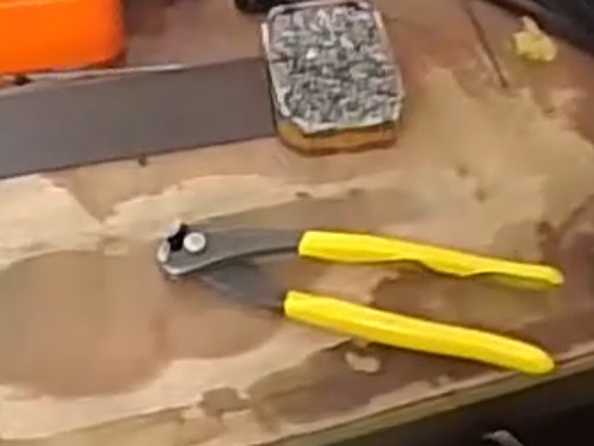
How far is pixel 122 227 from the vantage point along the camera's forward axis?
49.1cm

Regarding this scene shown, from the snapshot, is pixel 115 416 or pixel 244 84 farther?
pixel 244 84

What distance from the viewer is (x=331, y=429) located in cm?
43.7

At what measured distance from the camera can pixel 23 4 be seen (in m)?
0.534

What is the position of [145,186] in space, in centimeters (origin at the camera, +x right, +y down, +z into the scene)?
(-6.9, -1.7, 50.5)

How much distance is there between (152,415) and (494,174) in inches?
7.66

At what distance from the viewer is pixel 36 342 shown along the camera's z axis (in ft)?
1.495

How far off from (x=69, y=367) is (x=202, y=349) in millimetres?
54

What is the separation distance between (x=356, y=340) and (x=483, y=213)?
0.300 feet

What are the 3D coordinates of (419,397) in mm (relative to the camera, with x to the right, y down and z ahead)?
(49, 69, 443)

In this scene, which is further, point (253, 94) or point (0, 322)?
point (253, 94)

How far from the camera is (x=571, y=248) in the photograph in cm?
48.7

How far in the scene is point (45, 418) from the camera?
433mm

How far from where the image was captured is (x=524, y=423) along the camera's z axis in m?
1.126

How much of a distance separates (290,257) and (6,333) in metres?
0.124

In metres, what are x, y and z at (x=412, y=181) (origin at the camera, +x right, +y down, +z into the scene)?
(0.053, -0.019, 0.511)

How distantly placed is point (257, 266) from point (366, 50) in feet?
0.419

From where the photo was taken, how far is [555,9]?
57.3 cm

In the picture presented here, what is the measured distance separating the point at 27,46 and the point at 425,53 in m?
0.199

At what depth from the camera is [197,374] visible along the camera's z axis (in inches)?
17.56

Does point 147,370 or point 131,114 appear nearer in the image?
point 147,370
